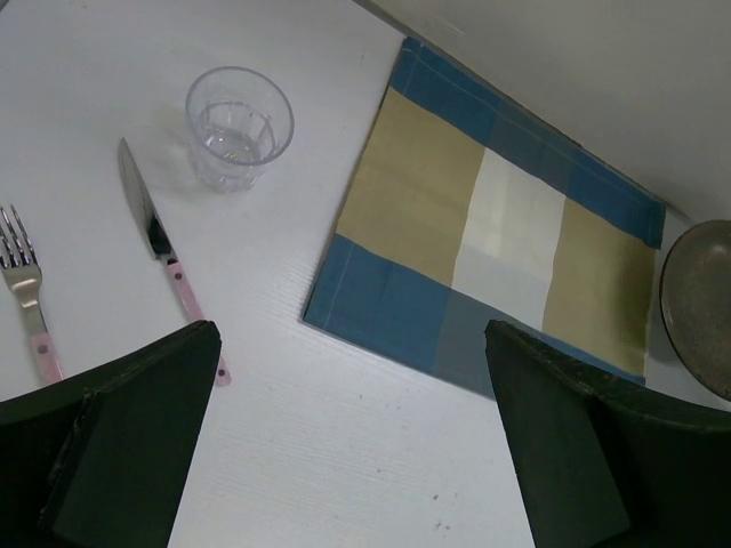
[request] Tell me whether the fork seen at (21, 271) is left or right of the end effector.
[reply] That's left.
[request] What is the separation between the fingertips and the knife seen at (135, 188)?
[reply] 32 centimetres from the fingertips.
[request] How far past the fingertips, in the pointing direction, is the fork seen at (21, 271)?
[reply] 14 centimetres forward.
[request] distance from fingertips to the placemat seen at (481, 217)?
[reply] About 42 centimetres.
